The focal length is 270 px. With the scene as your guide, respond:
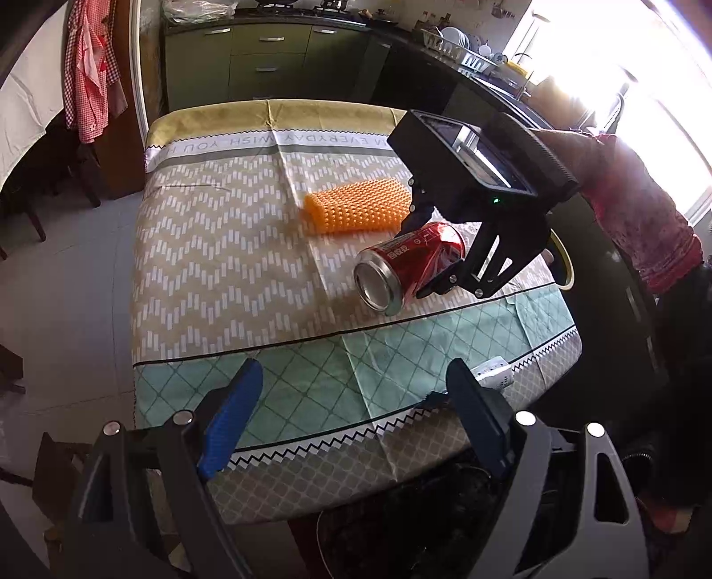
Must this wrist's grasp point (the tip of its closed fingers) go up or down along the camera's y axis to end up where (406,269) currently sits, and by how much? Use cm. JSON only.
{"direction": "up", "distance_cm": 5.3}

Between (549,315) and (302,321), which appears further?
(549,315)

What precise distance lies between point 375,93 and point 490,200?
1.720 metres

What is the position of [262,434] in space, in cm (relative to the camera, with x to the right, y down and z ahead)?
(-7.3, 11.4, 19.0)

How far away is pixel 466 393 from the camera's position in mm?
96

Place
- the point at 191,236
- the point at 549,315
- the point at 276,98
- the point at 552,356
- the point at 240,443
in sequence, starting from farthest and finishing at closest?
the point at 276,98 → the point at 549,315 → the point at 552,356 → the point at 191,236 → the point at 240,443

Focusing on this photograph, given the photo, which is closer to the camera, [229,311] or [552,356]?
[229,311]

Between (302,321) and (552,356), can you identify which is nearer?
(302,321)

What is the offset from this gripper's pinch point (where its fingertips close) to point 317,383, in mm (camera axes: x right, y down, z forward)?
(-30, 43, 93)

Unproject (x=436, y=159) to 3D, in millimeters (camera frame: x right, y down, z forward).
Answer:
(45, -72, 133)

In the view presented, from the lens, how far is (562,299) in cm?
37.3

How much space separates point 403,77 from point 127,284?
1.662 meters

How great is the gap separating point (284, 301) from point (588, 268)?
927 mm

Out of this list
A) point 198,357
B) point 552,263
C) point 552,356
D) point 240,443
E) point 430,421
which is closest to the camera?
point 240,443

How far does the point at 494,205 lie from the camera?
131 millimetres

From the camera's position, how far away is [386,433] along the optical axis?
21.5 centimetres

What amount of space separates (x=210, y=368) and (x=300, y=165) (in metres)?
0.280

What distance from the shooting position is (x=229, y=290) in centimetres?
24.0

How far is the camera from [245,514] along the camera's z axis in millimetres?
152

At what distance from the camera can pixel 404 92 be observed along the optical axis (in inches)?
46.08

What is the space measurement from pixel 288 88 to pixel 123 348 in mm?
1731

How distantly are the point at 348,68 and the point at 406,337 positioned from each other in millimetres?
1915

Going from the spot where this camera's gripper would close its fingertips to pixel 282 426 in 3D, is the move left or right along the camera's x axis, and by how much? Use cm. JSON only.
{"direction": "left", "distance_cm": 5.7}

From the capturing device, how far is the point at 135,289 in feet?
0.695

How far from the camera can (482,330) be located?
0.294 m

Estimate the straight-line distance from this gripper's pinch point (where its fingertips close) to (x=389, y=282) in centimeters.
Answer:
10.5

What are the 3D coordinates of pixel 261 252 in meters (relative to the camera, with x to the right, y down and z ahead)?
(-0.094, -0.040, 0.268)
